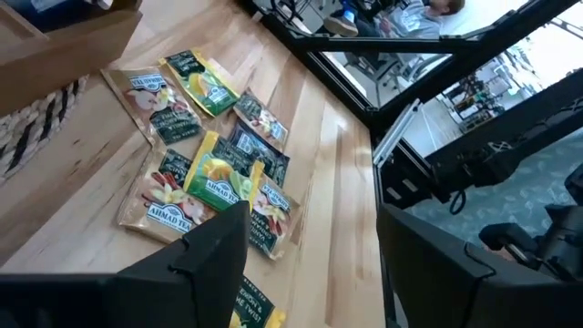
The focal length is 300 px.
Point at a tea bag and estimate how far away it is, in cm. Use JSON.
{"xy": [248, 141], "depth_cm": 31.1}
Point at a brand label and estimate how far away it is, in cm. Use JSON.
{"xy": [167, 213], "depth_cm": 20.7}
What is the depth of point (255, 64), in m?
0.417
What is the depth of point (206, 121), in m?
0.291
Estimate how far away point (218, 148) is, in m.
0.272
